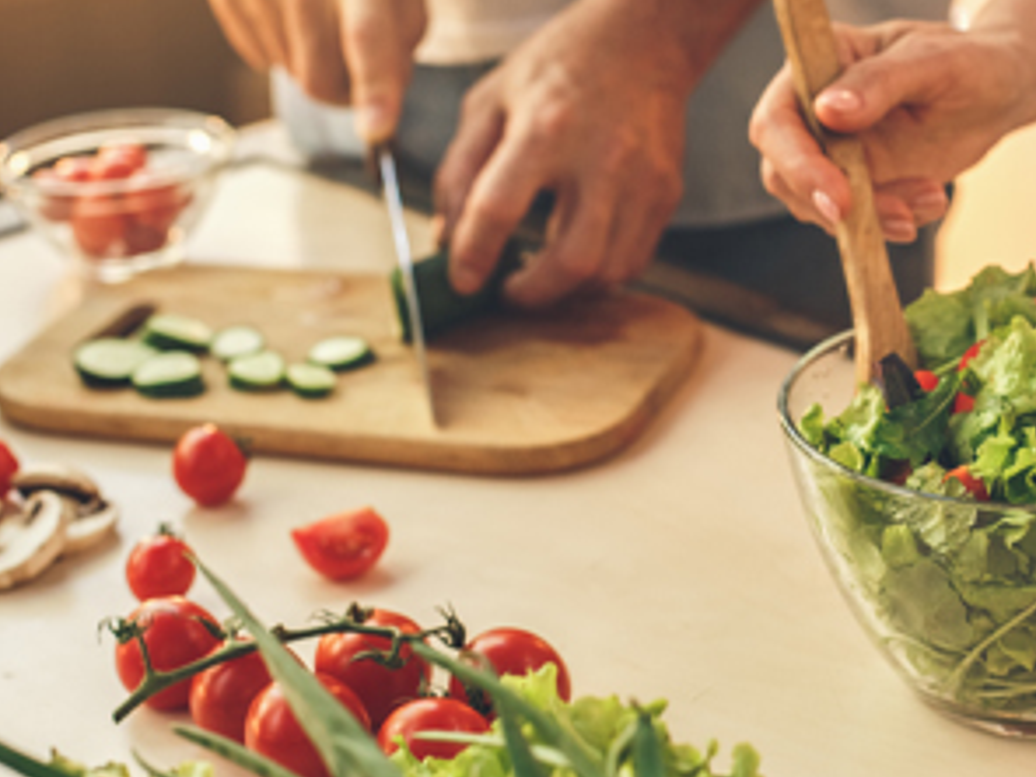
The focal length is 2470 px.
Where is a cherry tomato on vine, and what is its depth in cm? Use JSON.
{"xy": [509, 659], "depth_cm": 107.7}
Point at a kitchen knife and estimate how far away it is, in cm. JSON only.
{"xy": [404, 271], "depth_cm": 140.6}
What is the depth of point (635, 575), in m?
1.218
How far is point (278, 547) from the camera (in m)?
1.248
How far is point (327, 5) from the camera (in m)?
1.540
